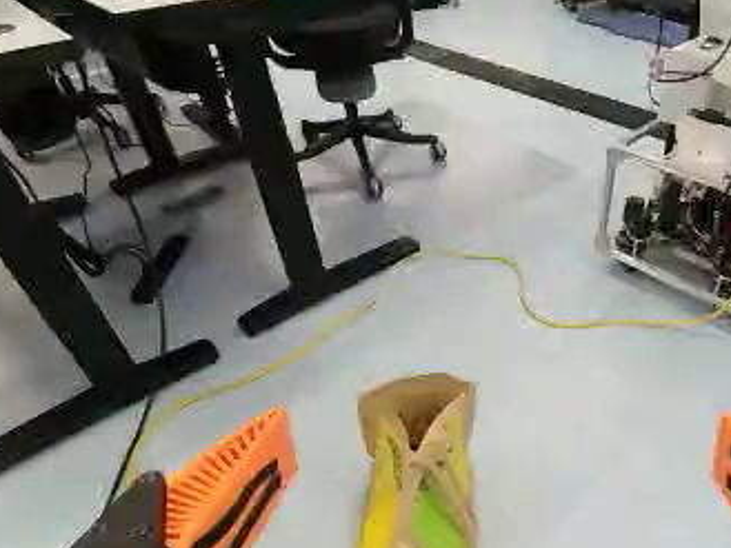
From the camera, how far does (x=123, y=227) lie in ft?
7.043

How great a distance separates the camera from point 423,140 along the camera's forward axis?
7.346ft

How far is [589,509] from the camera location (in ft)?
3.131

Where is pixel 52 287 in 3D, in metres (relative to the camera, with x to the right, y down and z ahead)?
(-0.577, 0.031, 1.187)

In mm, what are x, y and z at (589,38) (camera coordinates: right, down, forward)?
(1513, -1616, 3472)

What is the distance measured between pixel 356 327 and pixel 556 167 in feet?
3.765

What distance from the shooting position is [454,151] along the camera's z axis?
231.5cm

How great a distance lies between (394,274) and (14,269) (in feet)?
2.908

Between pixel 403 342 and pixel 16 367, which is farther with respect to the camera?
pixel 16 367

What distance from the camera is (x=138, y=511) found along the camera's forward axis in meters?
0.142

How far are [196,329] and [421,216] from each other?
805mm

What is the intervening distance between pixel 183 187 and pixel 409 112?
1104 mm

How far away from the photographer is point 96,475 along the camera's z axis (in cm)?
126.1

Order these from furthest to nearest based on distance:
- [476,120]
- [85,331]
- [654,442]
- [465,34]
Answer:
1. [465,34]
2. [476,120]
3. [85,331]
4. [654,442]

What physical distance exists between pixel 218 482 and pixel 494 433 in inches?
42.72

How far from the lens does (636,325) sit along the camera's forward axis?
4.328 ft

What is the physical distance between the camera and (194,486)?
0.493 ft

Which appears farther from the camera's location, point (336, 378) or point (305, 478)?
point (336, 378)

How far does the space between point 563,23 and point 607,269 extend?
304.5 centimetres

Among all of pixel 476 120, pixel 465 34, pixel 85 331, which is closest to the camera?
pixel 85 331

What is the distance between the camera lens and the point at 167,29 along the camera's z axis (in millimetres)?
1039

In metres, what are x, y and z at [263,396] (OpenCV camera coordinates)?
(-0.235, 0.297, 1.364)
